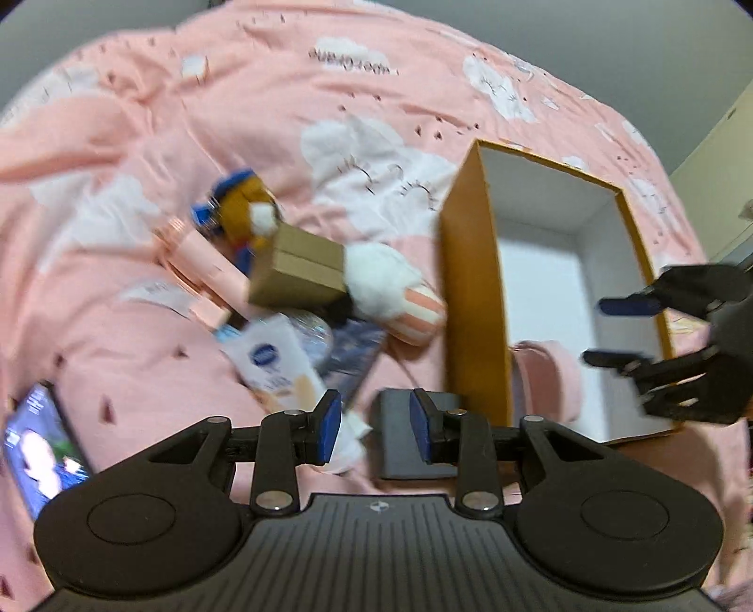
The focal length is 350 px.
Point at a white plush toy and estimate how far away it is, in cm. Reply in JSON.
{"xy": [390, 294], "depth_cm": 28.6}
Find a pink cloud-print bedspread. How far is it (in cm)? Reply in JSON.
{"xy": [356, 109], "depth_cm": 39.3}
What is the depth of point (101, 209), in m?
0.213
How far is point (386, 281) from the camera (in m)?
0.287
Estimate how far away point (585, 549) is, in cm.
4.3
